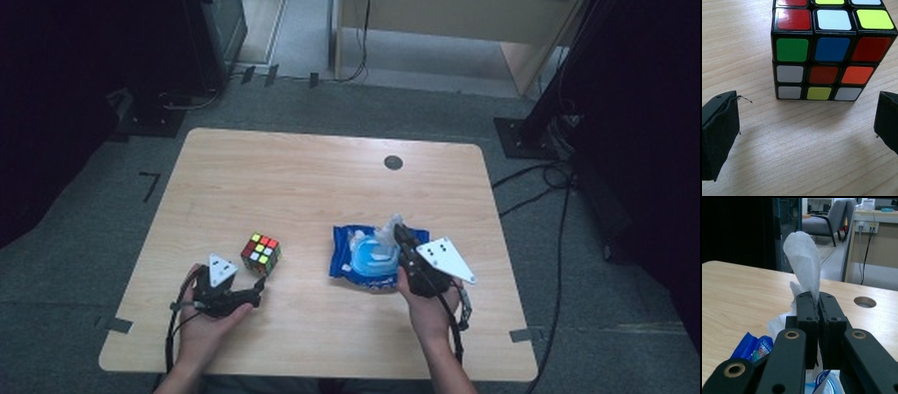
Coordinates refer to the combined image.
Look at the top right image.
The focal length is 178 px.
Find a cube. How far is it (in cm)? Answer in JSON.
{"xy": [824, 52], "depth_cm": 7.8}
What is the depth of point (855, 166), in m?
0.10
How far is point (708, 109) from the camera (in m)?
0.07
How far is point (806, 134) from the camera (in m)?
0.11
